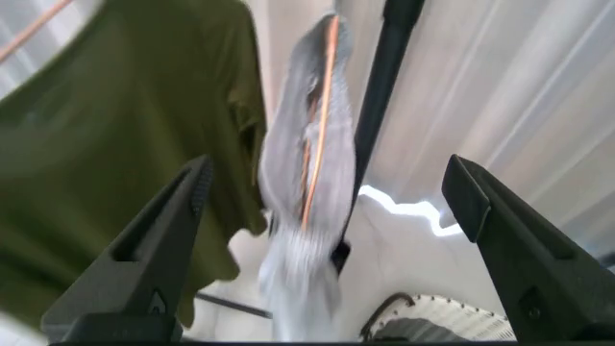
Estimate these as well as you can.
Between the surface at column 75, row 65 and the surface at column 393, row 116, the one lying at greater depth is the surface at column 393, row 116.
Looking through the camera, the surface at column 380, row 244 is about 130 cm away.
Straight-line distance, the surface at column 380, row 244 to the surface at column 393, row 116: 54 cm.
